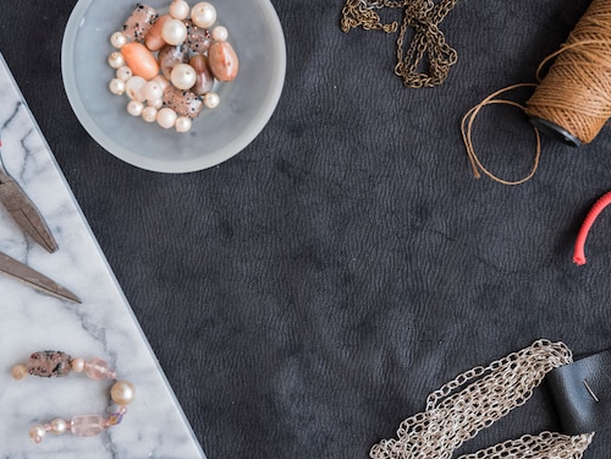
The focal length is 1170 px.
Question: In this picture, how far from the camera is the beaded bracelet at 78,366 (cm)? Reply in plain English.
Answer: From the viewpoint of this photo, the beaded bracelet at 78,366 is 55.6 cm away.

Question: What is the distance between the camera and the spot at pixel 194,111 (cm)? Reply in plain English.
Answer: The estimated depth of the spot at pixel 194,111 from the camera is 56.8 cm.

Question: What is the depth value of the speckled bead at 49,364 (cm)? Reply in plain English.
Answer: Looking through the camera, the speckled bead at 49,364 is about 55.6 cm away.

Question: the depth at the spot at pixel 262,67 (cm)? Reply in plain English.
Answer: Relative to the camera, the spot at pixel 262,67 sits at a depth of 57.2 cm.

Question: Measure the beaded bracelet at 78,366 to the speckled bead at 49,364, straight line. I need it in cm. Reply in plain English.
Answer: The distance of the beaded bracelet at 78,366 from the speckled bead at 49,364 is about 1.4 cm.

